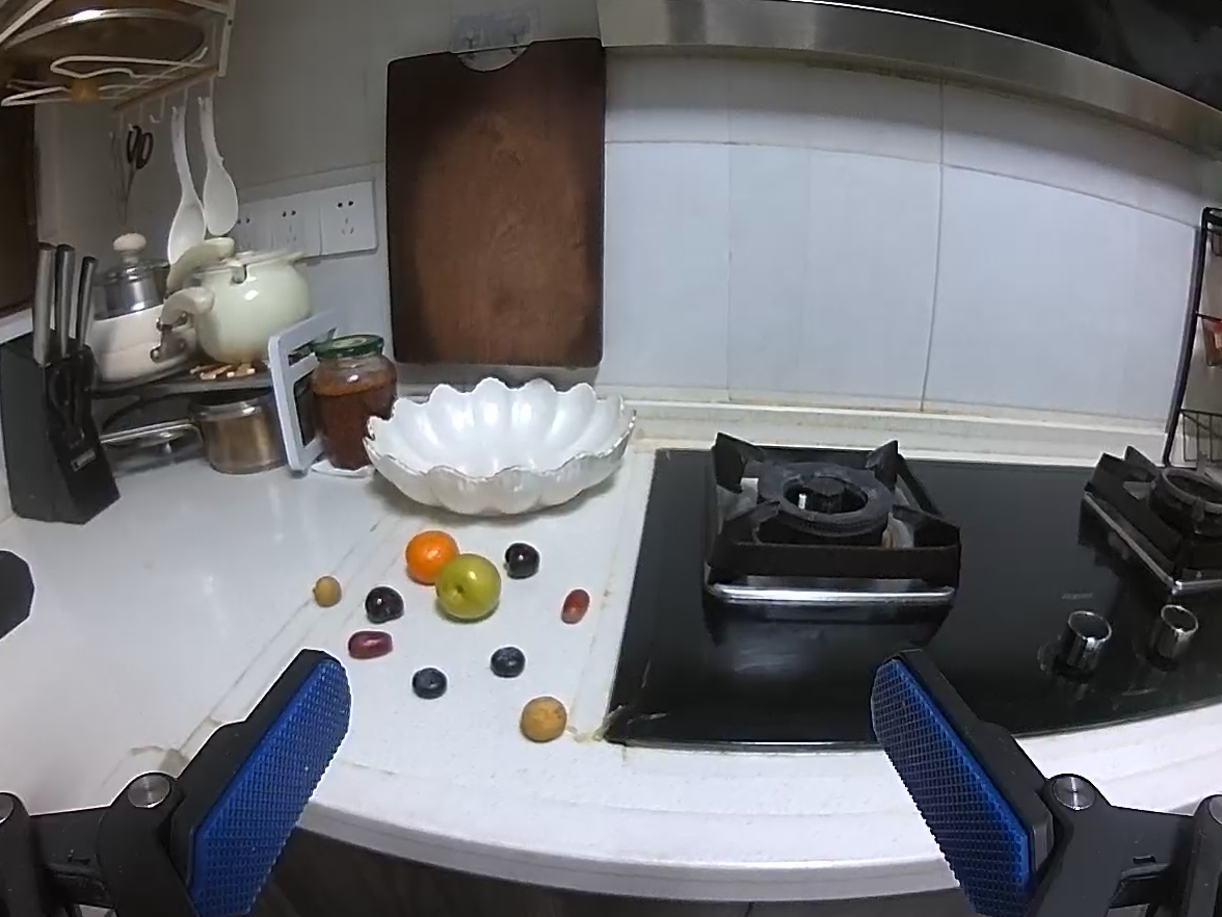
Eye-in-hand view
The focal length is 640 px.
### Sweeping your eyes across the image from right to left, which do you reach first, the black gas stove at [1123, 590] or the knife block at [79, 472]?
The black gas stove

### If someone looks at a mirrored copy of this photo, which side, left or right, should they search for the black gas stove at [1123, 590]?
Left

### If the green apple at [466, 590] were moved to the other side of the knife block at [79, 472], which way would it travel in the picture, left or right?
Left

